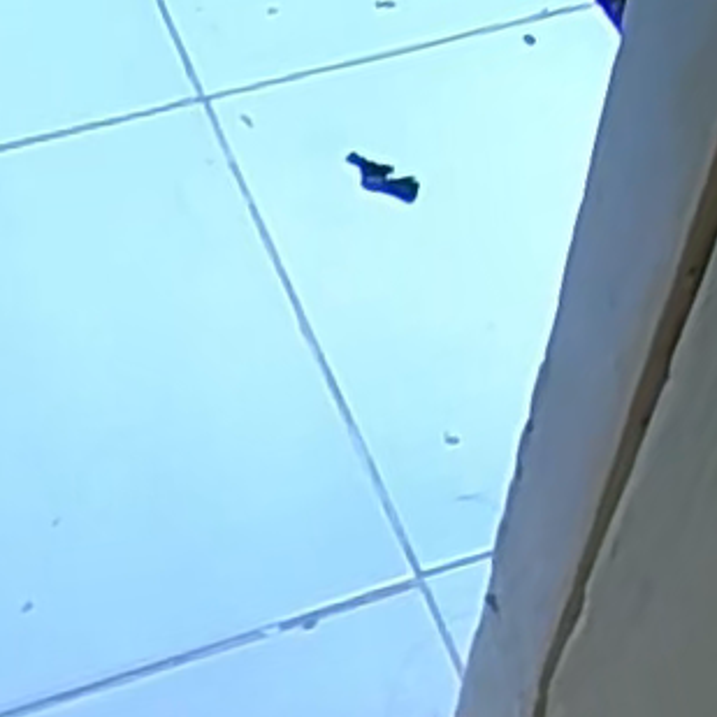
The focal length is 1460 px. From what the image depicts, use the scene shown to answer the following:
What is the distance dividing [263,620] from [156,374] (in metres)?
0.133

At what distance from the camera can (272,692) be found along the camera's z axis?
568mm

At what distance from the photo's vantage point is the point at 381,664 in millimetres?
581

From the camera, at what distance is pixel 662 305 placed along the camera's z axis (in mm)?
245

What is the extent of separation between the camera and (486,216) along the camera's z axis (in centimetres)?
71.1

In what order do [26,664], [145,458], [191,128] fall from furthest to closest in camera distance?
1. [191,128]
2. [145,458]
3. [26,664]

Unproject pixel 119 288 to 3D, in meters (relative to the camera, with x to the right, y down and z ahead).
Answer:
(-0.113, -0.033, 0.684)

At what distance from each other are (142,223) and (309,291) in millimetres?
86

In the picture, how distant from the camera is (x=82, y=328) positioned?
2.222ft

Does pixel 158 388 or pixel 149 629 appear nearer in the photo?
pixel 149 629

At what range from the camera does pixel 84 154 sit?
2.384ft

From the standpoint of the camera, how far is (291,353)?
65.7 cm

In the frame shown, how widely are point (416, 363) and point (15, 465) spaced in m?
0.184

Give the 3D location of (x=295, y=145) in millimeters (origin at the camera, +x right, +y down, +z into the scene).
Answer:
(-32, -109, 742)

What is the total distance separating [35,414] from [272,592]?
0.468 feet

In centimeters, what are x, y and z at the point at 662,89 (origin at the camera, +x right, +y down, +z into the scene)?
(4.6, -4.1, 22.5)

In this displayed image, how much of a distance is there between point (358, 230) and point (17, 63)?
33.2 cm

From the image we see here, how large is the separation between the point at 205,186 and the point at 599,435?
449 millimetres

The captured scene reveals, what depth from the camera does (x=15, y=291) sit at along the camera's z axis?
68.6 cm

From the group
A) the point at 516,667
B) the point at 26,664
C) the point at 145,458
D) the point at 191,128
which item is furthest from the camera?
the point at 191,128

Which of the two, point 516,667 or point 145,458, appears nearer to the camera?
point 516,667

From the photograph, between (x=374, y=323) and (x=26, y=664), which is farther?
(x=374, y=323)

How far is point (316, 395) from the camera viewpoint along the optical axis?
2.122ft
